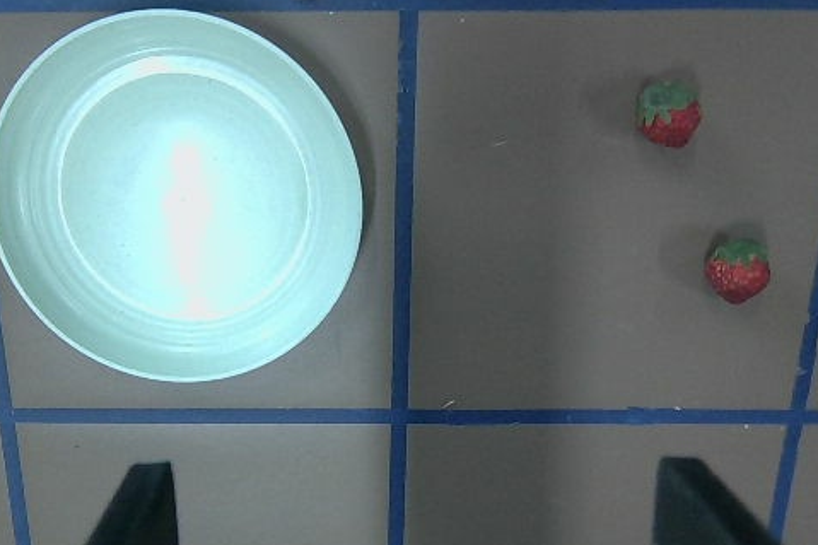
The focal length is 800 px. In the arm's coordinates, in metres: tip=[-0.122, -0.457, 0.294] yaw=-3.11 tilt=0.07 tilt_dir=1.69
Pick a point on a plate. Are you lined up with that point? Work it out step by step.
Plate: at (175, 190)
Where the gripper would land: (386, 204)
Gap right in the image ≈ -0.116 m
Gap up in the image ≈ 0.011 m
Image right, in the arm's axes = (cos(yaw), sin(yaw)) = (cos(-3.11), sin(-3.11)) = (-1.000, -0.032)
Image up, in the arm's axes = (-sin(yaw), cos(yaw)) = (0.032, -1.000)
Move = gap right * image right + gap up * image up = -0.116 * (-1.000, -0.032) + 0.011 * (0.032, -1.000) = (0.116, -0.007) m
New position = tip + move = (-0.122, -0.457) + (0.116, -0.007) = (-0.006, -0.464) m
Length of the move = sqrt(0.116^2 + (-0.007)^2) = 0.116 m
Lined up (within 0.02 m)? 0.116 >= 0.02, so no
